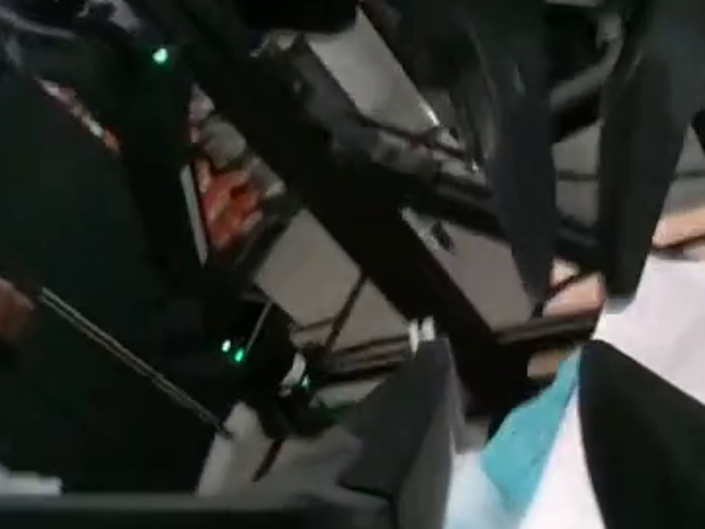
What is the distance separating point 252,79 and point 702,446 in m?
0.289

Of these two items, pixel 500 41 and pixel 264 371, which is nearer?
pixel 500 41

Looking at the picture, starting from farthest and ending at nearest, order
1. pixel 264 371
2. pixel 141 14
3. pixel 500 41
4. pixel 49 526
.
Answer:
pixel 264 371
pixel 141 14
pixel 500 41
pixel 49 526

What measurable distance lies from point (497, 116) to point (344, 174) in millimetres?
237

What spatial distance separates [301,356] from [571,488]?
409mm

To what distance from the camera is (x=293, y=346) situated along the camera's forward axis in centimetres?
59.1

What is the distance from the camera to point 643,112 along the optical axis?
0.104 meters

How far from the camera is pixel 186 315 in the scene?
0.546 metres

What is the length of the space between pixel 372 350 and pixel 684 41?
476 mm

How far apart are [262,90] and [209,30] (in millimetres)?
35

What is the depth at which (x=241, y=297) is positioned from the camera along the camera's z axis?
574 millimetres

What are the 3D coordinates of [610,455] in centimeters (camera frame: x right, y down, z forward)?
(4.0, 3.0, 9.3)

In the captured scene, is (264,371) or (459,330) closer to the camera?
(459,330)

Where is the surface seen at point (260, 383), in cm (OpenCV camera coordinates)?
(-7.5, 10.1, 55.6)

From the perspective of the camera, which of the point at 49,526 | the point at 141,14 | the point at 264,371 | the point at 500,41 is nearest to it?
the point at 49,526

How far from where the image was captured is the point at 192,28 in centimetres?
31.0

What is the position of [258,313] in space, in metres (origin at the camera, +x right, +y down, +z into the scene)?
(-0.079, 0.043, 0.576)

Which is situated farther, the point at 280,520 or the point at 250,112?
the point at 250,112

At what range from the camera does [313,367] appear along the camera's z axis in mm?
586

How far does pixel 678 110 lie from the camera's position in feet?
0.346

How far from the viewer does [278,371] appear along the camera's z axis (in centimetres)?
56.8

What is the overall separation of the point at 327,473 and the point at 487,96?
2.68 inches

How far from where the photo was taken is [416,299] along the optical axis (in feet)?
1.284
